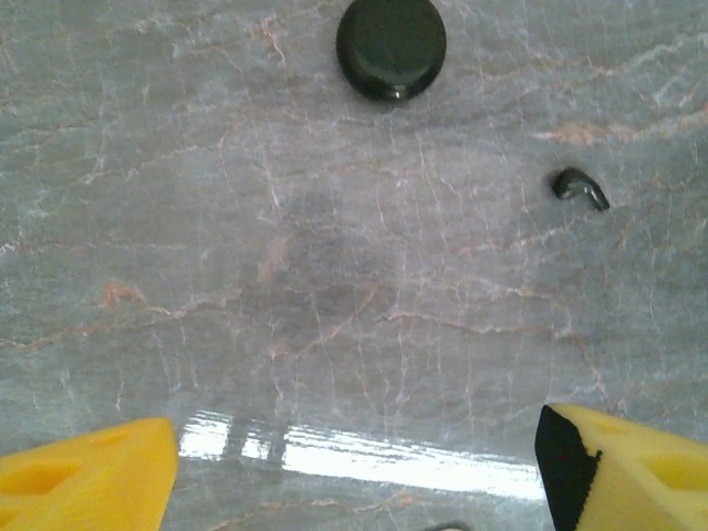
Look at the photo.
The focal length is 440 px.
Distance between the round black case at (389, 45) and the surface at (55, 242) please It comes to 18 centimetres.
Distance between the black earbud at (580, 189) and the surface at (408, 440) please It comes to 15 centimetres.
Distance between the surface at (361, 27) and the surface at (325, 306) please It comes to 13 centimetres.
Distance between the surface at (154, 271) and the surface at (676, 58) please It comes to 28 centimetres.
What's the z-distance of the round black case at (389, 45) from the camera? It's 19 centimetres away.
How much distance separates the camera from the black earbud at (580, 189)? Somewhere near 21 centimetres.
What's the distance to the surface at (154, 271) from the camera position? Its depth is about 21 centimetres.
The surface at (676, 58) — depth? Depth: 22 centimetres.
